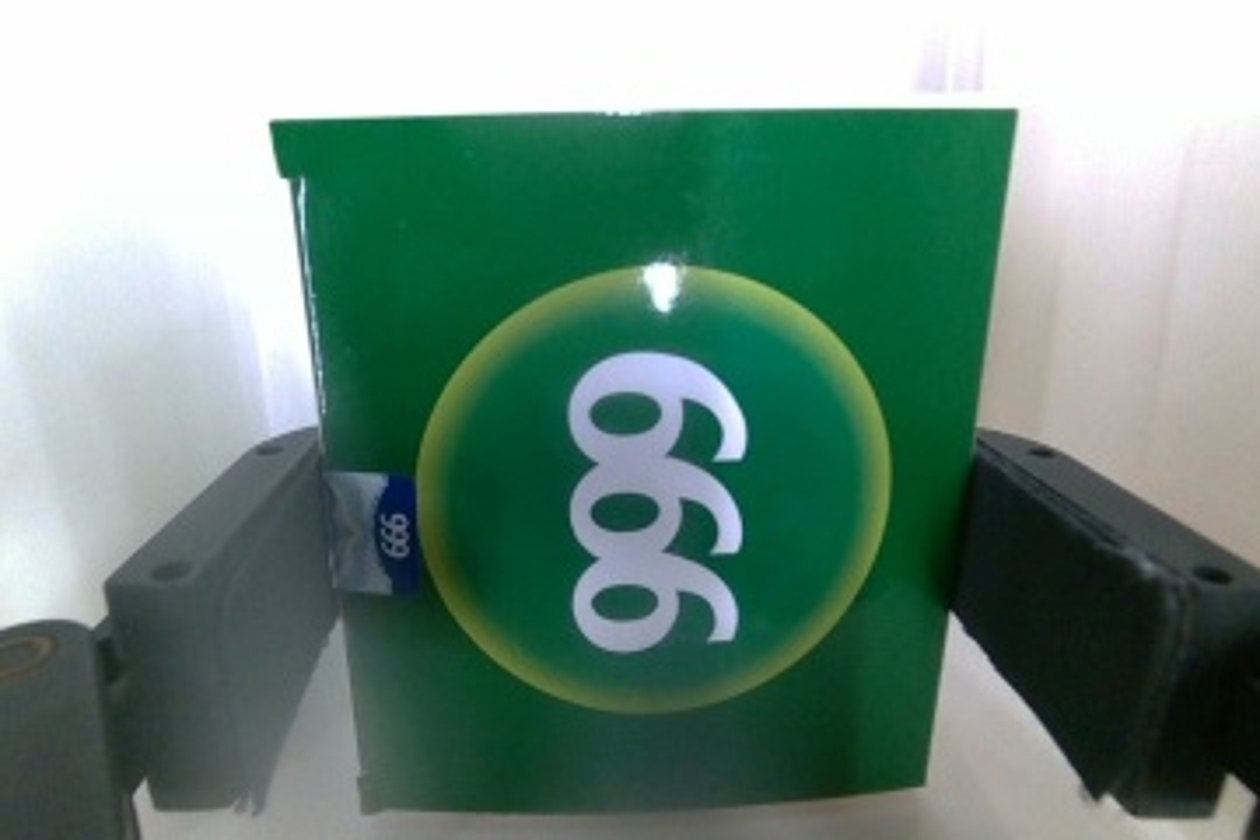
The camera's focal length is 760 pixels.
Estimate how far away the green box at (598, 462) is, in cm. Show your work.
Actual size ≈ 7.0 cm
Edges: (329, 467), (966, 456)
Size in pixels = √((966 - 329)² + (467 - 456)²) = 637 px
Distance = focal length × actual size / size in pixels = 760 × 7.0 / 637 = 8.4 cm
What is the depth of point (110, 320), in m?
0.17
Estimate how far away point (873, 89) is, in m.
0.15
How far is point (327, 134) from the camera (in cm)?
7.4
